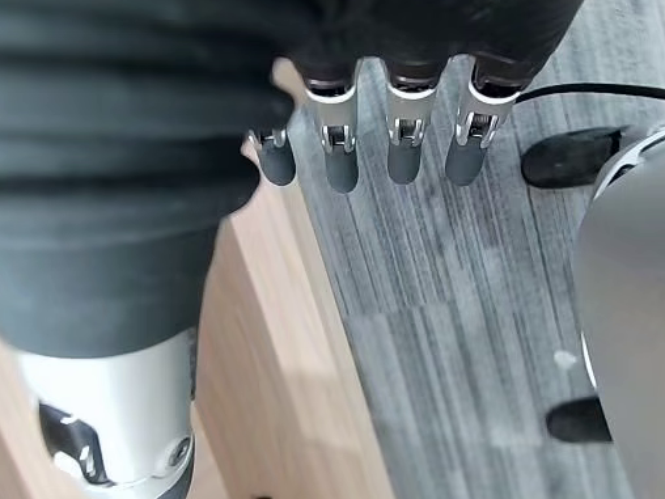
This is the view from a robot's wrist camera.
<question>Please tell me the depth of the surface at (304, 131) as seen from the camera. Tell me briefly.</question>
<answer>Somewhere near 704 mm.</answer>
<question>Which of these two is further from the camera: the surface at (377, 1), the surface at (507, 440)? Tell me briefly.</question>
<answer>That's the surface at (507, 440).</answer>
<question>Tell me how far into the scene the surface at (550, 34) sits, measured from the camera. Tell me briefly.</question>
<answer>That's 82 mm.</answer>
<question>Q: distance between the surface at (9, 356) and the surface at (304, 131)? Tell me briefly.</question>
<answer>Best guess: 511 mm.</answer>
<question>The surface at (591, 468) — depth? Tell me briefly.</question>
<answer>606 mm, roughly.</answer>
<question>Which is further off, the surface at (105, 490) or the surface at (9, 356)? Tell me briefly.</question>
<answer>The surface at (9, 356), by depth.</answer>
